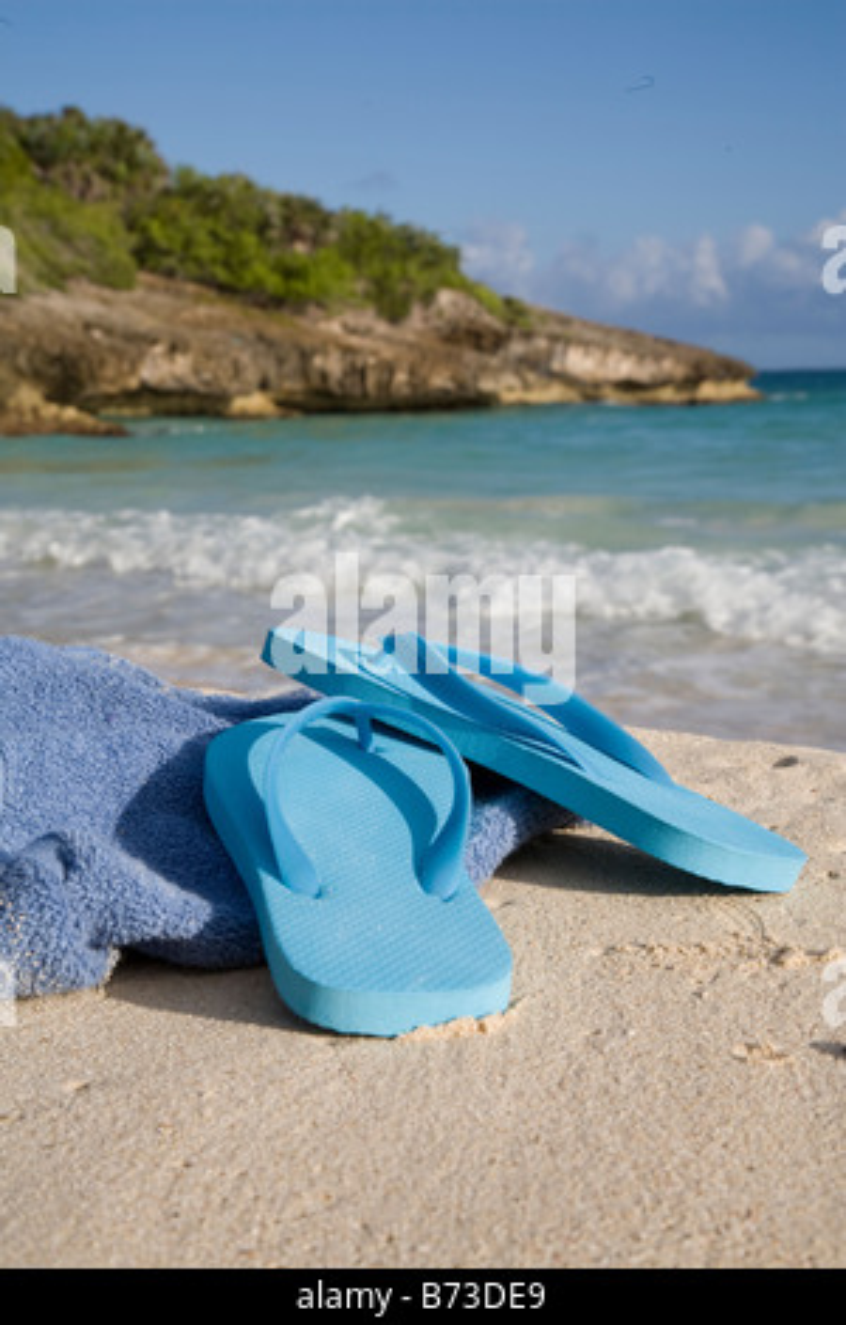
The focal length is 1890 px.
Tell me the distance between the light blue flip flop at pixel (x=545, y=748) and the flip flop sole at pixel (x=362, y=880). I need it in cm. Answer: About 13.6 cm.
Looking at the flip flop sole at pixel (x=362, y=880), how wide is it in cm? Answer: About 9.1 cm.
How far does the light blue flip flop at pixel (x=545, y=748) extend at its longest in cm? Answer: About 25.2 cm.
distance camera the flip flop sole at pixel (x=362, y=880)
I need it in cm. Answer: About 72.9 cm.
I'd like the distance from the camera to the light blue flip flop at pixel (x=545, y=748). I need it in cm. Answer: About 83.1 cm.
